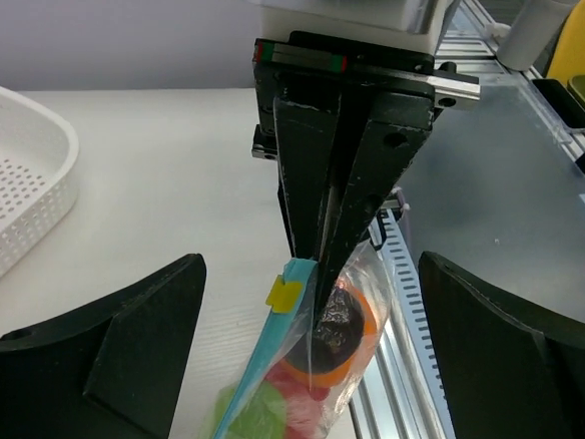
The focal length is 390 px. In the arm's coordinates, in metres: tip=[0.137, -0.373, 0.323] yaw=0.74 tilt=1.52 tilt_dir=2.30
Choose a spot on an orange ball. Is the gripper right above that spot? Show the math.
Orange ball: pixel (323, 376)
Where the gripper would land: (303, 294)
Offset right in the image ≈ 0.016 m
Offset up in the image ≈ -0.018 m
Image right, in the arm's axes = (cos(yaw), sin(yaw)) = (cos(0.74), sin(0.74)) = (0.738, 0.674)
Image up, in the arm's axes = (-sin(yaw), cos(yaw)) = (-0.674, 0.738)
Move = offset right * image right + offset up * image up = 0.016 * (0.738, 0.674) + (-0.018) * (-0.674, 0.738) = (0.024, -0.002) m
Goal = tip + move = (0.137, -0.373) + (0.024, -0.002) = (0.161, -0.375) m
Length of the move = sqrt(0.024^2 + (-0.002)^2) = 0.024 m
Lined up (within 0.02 m)? 0.024 >= 0.02, so no
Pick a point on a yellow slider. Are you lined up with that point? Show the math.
Yellow slider: pixel (283, 293)
Where the gripper would land: (303, 294)
Offset right in the image ≈ -0.009 m
Offset up in the image ≈ -0.001 m
Image right, in the arm's axes = (cos(yaw), sin(yaw)) = (cos(0.74), sin(0.74)) = (0.738, 0.674)
Image up, in the arm's axes = (-sin(yaw), cos(yaw)) = (-0.674, 0.738)
Move = offset right * image right + offset up * image up = -0.009 * (0.738, 0.674) + (-0.001) * (-0.674, 0.738) = (-0.006, -0.007) m
Goal = tip + move = (0.137, -0.373) + (-0.006, -0.007) = (0.131, -0.380) m
Length of the move = sqrt((-0.006)^2 + (-0.007)^2) = 0.009 m
Lined up (within 0.02 m)? 0.009 < 0.02, so yes
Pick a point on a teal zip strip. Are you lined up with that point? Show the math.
Teal zip strip: pixel (267, 358)
Where the gripper would land: (303, 294)
Offset right in the image ≈ -0.014 m
Offset up in the image ≈ -0.024 m
Image right, in the arm's axes = (cos(yaw), sin(yaw)) = (cos(0.74), sin(0.74)) = (0.738, 0.674)
Image up, in the arm's axes = (-sin(yaw), cos(yaw)) = (-0.674, 0.738)
Move = offset right * image right + offset up * image up = -0.014 * (0.738, 0.674) + (-0.024) * (-0.674, 0.738) = (0.006, -0.027) m
Goal = tip + move = (0.137, -0.373) + (0.006, -0.027) = (0.143, -0.400) m
Length of the move = sqrt(0.006^2 + (-0.027)^2) = 0.028 m
Lined up (within 0.02 m)? 0.028 >= 0.02, so no
